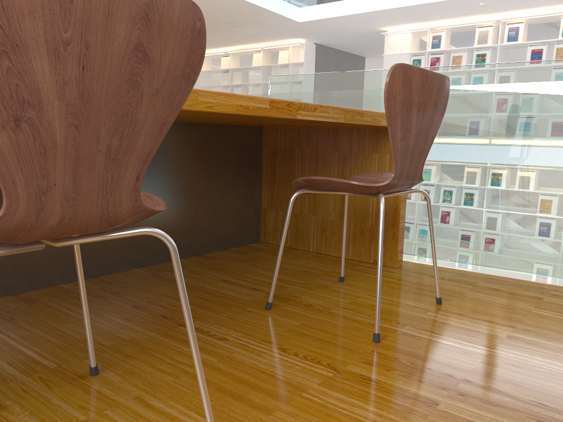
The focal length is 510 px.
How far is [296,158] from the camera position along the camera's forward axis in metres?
2.29

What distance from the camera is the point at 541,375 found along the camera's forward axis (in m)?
1.11

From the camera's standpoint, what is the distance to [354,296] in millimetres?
1639

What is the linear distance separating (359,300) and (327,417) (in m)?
0.70

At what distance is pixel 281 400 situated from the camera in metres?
0.98

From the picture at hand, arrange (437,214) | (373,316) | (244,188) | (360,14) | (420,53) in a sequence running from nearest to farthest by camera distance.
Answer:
(373,316) → (437,214) → (244,188) → (360,14) → (420,53)

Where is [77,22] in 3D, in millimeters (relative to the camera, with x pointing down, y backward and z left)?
(-215, -578, 232)

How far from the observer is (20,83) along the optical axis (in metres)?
0.55

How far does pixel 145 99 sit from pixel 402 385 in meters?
0.77

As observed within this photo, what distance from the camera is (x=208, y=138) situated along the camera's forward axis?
2128 mm

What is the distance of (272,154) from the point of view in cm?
237

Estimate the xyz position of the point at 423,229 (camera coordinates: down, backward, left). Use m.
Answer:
(0.08, -2.08, -0.58)

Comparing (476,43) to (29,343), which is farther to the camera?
(476,43)

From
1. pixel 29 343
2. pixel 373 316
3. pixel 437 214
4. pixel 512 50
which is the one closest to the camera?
pixel 29 343

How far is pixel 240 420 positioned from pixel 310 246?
1.41m

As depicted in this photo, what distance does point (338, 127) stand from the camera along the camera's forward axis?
213 centimetres

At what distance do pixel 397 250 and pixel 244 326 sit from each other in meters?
0.87

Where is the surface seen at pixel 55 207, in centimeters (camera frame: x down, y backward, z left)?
(0, -62, 28)

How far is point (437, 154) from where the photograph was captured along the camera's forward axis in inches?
79.3

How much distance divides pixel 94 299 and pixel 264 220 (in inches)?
41.0

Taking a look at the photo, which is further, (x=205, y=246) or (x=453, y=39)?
(x=453, y=39)

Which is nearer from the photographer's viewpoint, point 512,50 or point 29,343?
point 29,343

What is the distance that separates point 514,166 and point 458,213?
0.90ft
